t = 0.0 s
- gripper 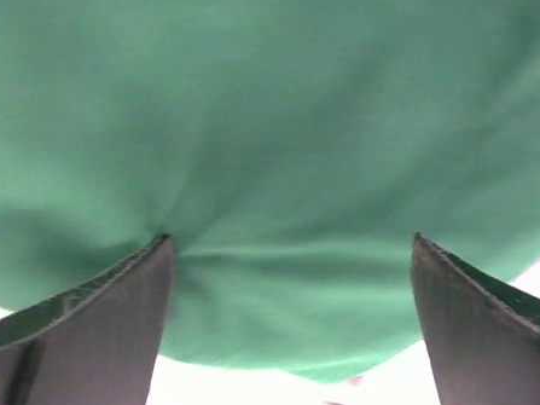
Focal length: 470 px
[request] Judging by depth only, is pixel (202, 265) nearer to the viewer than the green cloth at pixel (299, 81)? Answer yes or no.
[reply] no
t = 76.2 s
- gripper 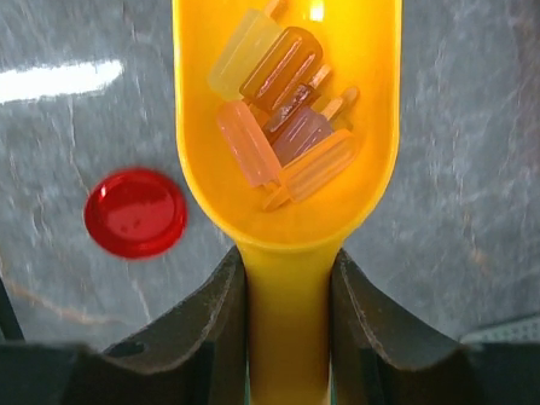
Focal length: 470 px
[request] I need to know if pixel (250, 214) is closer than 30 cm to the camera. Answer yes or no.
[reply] yes
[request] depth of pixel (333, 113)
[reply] 13.6 cm
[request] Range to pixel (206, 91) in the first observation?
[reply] 11.3 cm
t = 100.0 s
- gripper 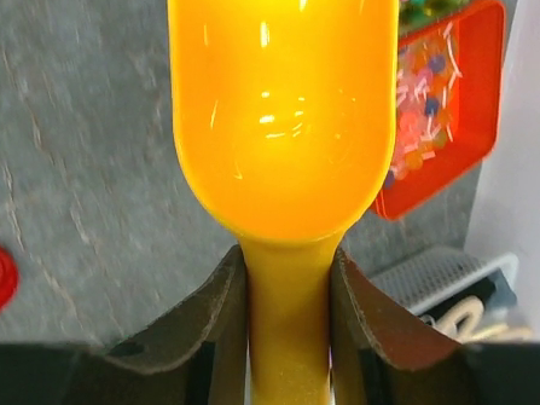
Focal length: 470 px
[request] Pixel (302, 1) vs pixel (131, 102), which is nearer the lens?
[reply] pixel (302, 1)
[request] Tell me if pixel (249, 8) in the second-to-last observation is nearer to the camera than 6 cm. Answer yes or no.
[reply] no
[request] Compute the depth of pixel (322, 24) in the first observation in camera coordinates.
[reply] 10.6 cm
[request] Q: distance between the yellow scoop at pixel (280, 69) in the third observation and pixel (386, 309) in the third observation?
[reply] 7.6 cm
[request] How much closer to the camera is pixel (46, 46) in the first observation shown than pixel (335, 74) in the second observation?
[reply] 3.6 cm
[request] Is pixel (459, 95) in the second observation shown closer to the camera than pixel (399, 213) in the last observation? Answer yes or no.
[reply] yes
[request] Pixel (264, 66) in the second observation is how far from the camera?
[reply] 13.7 cm
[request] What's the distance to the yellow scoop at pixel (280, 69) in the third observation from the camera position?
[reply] 13.6 cm
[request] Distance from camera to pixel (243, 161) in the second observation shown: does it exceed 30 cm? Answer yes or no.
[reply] no
